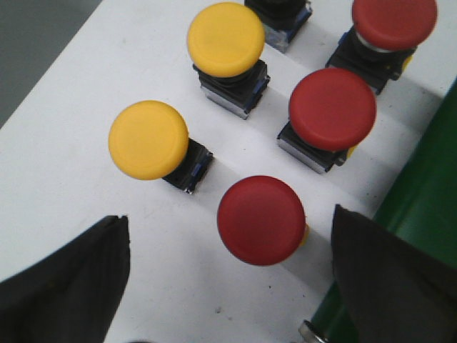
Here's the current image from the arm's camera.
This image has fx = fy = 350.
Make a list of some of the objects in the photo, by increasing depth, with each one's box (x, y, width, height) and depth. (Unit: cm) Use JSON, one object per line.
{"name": "red round cap", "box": [217, 176, 89, 90], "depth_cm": 14.9}
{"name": "red round cap", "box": [289, 68, 87, 83], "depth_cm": 15.5}
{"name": "red round cap", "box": [352, 0, 86, 51], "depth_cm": 16.1}
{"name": "yellow round cap", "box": [109, 101, 80, 79], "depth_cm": 16.1}
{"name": "yellow round cap", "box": [187, 2, 78, 76], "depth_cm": 16.7}

